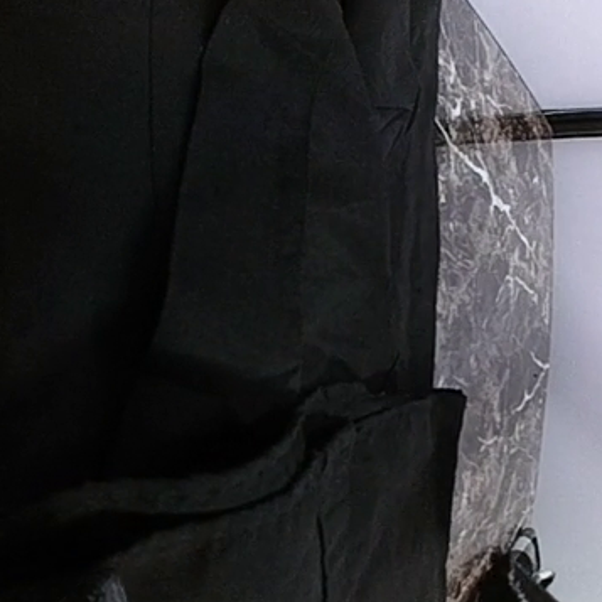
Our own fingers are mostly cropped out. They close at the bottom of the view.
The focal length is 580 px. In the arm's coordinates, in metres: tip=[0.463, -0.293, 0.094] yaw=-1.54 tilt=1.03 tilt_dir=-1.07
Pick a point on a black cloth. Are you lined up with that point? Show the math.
Black cloth: pixel (166, 245)
Spot straight below the gripper: (110, 520)
Offset right in the picture: about 0.028 m
Offset up in the picture: about 0.065 m
Picture right, in the arm's axes = (cos(yaw), sin(yaw)) = (cos(-1.54), sin(-1.54)) = (0.031, -1.000)
Picture up, in the arm's axes = (-sin(yaw), cos(yaw)) = (1.000, 0.031)
Move = offset right * picture right + offset up * picture up = 0.028 * (0.031, -1.000) + 0.065 * (1.000, 0.031) = (0.066, -0.026) m
New position = tip + move = (0.463, -0.293) + (0.066, -0.026) = (0.529, -0.319) m
Distance to move = sqrt(0.066^2 + (-0.026)^2) = 0.071 m
Lined up (within 0.02 m)? 0.071 >= 0.02, so no
